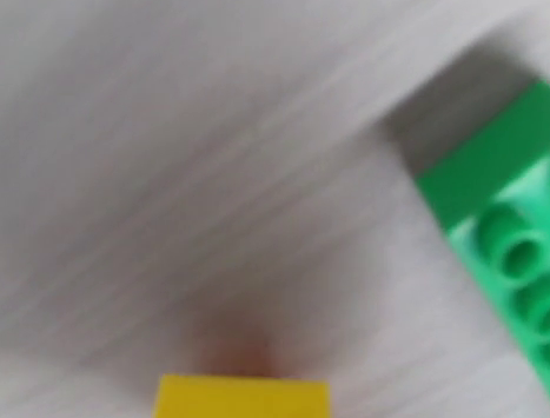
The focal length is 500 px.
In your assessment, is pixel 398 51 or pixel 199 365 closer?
pixel 398 51

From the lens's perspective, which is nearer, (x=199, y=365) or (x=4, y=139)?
(x=4, y=139)

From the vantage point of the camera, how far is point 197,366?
0.338 feet

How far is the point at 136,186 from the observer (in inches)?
3.26

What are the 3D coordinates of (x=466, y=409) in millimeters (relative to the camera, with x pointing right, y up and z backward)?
(51, -50, -112)

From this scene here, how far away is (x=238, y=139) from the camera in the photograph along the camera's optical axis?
0.259 feet

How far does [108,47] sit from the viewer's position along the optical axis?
0.234ft

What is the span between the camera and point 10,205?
0.084m

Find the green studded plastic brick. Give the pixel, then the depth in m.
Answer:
[549, 250], 0.063 m

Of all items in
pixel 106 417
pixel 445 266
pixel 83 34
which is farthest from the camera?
pixel 106 417

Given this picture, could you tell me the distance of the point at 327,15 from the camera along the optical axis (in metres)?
0.070

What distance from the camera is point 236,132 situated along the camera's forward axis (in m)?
0.079

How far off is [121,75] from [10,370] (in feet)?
0.266

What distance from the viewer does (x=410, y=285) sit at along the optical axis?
0.305 feet

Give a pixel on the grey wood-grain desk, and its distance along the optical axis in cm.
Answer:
(32,190), 8.2 cm

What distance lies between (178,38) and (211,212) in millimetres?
30

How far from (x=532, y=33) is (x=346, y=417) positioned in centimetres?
9.4

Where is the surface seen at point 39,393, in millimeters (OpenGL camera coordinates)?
(-60, -47, -109)
